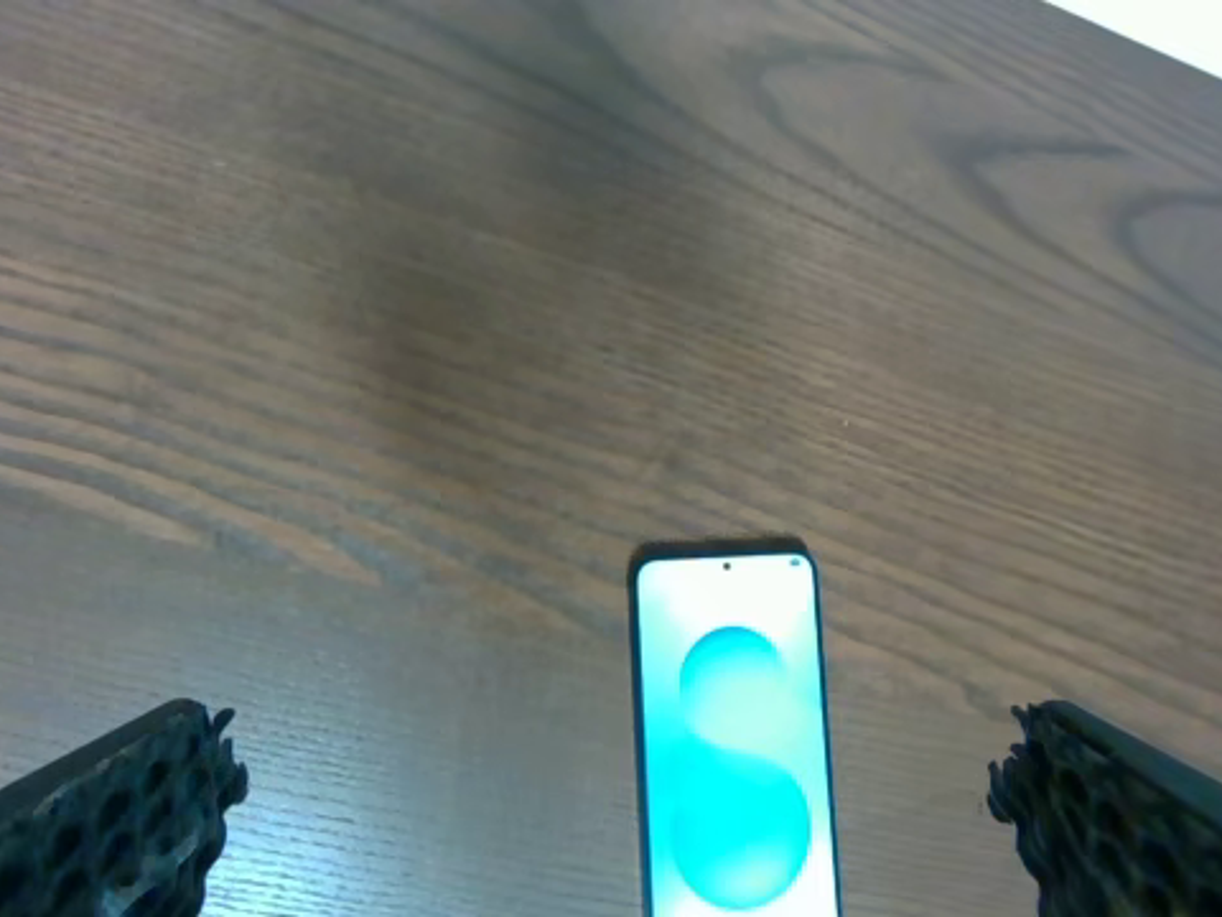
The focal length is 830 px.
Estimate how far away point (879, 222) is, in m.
0.370
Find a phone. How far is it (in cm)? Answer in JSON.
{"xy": [737, 793], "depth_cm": 30.5}
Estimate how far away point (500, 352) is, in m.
0.318
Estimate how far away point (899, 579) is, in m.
0.346
